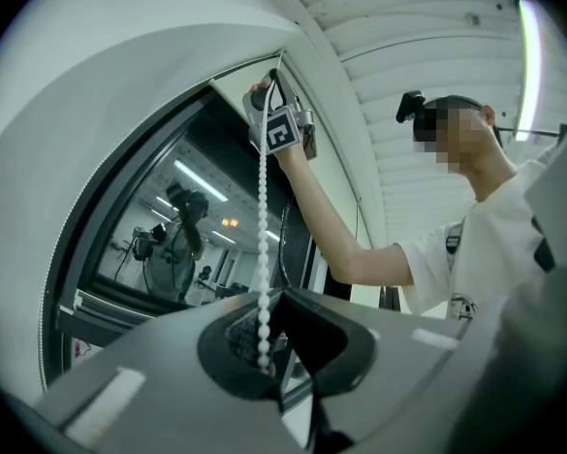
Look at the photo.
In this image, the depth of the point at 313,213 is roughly 25.9 cm.
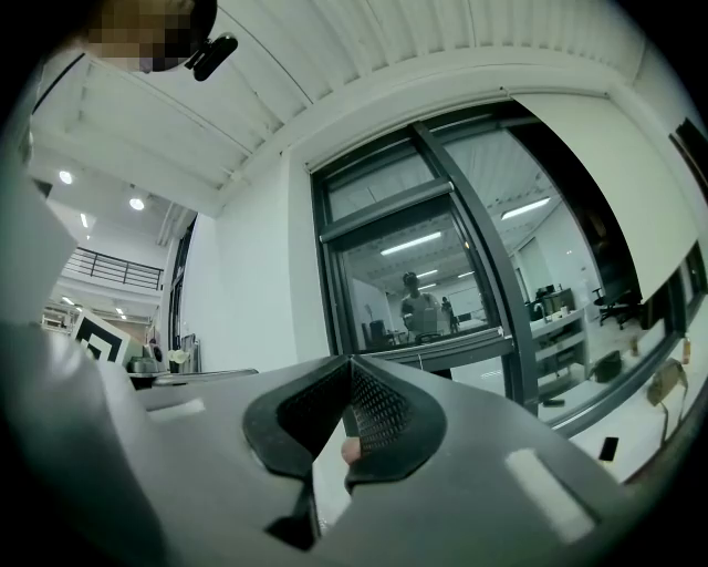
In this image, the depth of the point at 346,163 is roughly 115.1 cm.
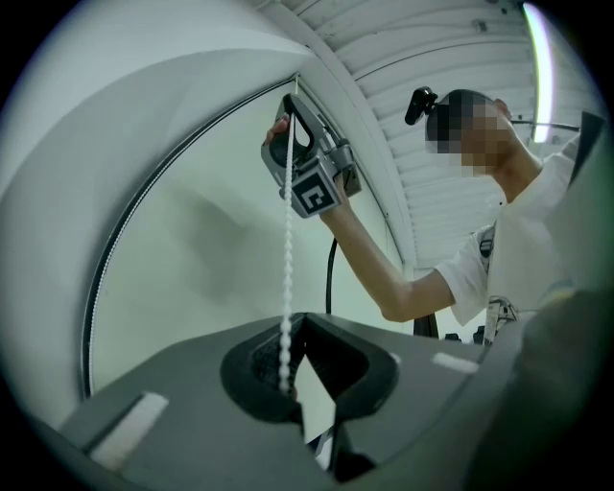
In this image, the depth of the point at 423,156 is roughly 110.3 cm.
